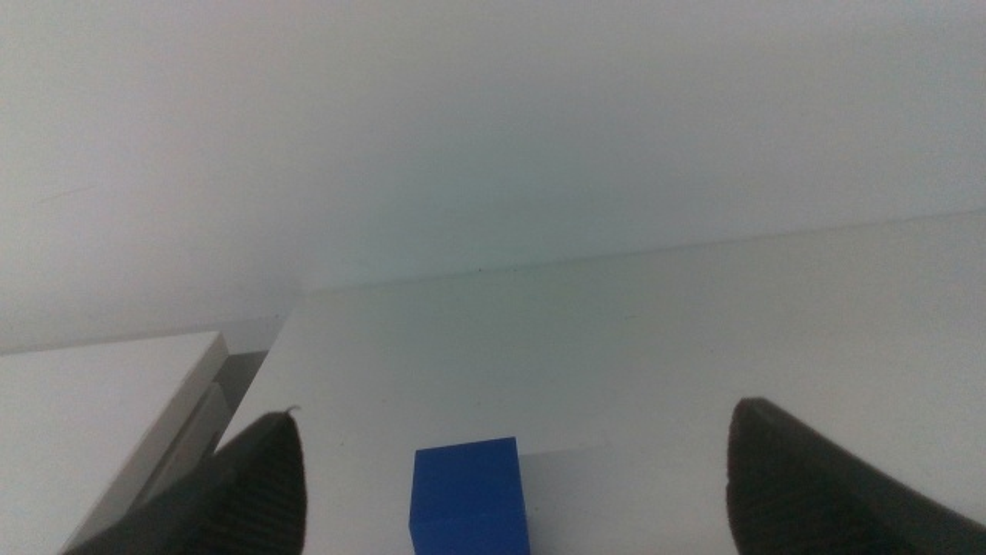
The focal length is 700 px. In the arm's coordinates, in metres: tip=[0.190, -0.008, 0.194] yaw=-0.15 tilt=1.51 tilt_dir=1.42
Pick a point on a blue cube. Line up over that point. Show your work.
Blue cube: pixel (470, 497)
Going straight down, the gripper lands: below the image
Offset right in the image: about -0.031 m
Offset up in the image: about 0.145 m
Image right, in the arm's axes = (cos(yaw), sin(yaw)) = (cos(-0.15), sin(-0.15)) = (0.989, -0.149)
Image up, in the arm's axes = (-sin(yaw), cos(yaw)) = (0.149, 0.989)
Move = offset right * image right + offset up * image up = -0.031 * (0.989, -0.149) + 0.145 * (0.149, 0.989) = (-0.009, 0.148) m
New position = tip + move = (0.190, -0.008) + (-0.009, 0.148) = (0.181, 0.140) m
Length of the move = sqrt((-0.009)^2 + 0.148^2) = 0.148 m
Lined up already (within 0.02 m)? 0.148 >= 0.02, so no
